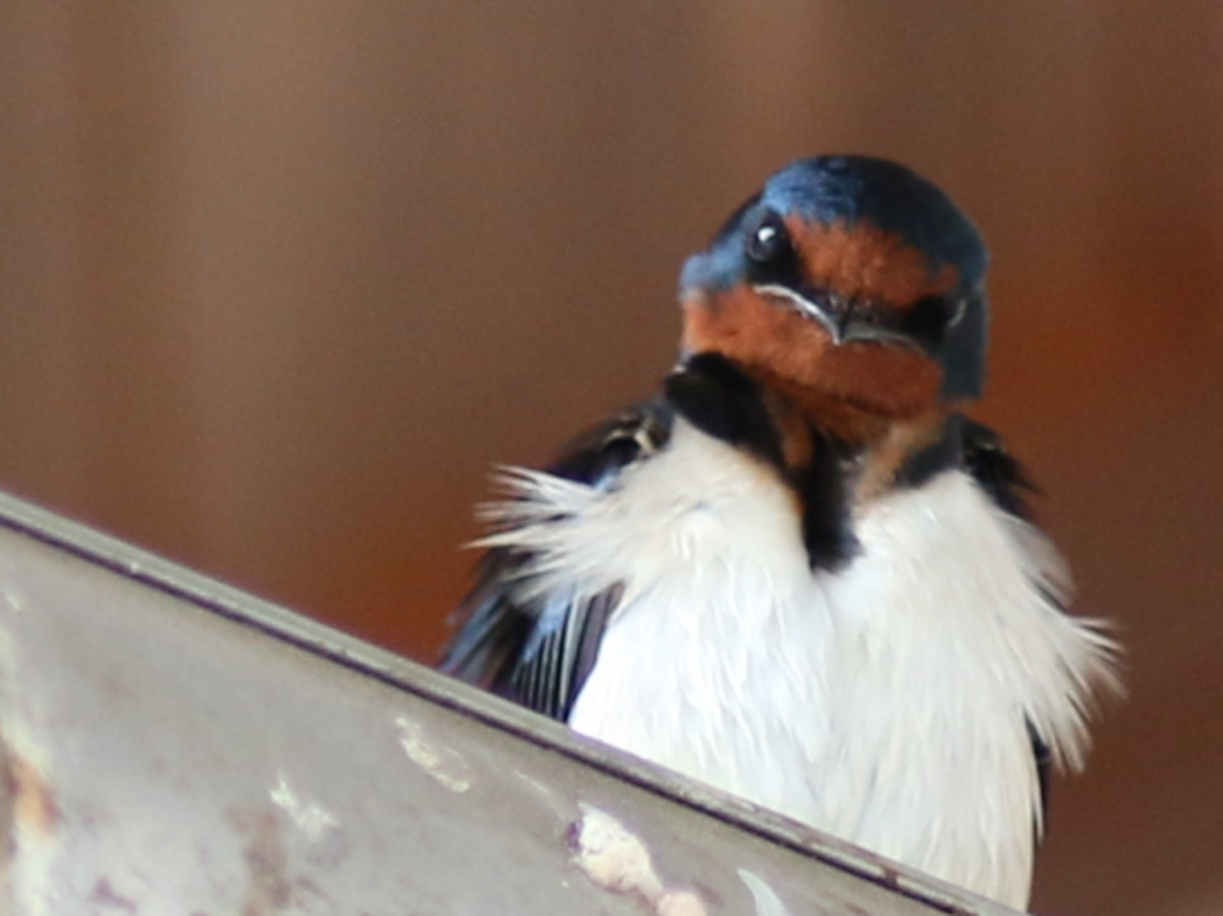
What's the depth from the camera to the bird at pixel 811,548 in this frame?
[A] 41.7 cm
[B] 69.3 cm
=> [A] 41.7 cm
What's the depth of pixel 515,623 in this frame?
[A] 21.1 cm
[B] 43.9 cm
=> [B] 43.9 cm
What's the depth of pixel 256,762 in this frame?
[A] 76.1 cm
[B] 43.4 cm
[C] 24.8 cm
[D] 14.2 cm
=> [C] 24.8 cm
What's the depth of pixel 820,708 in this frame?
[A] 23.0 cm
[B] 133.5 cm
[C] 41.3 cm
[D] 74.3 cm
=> [C] 41.3 cm
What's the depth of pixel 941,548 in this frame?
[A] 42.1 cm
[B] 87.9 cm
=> [A] 42.1 cm
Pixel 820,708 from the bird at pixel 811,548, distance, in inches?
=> 0.5 in
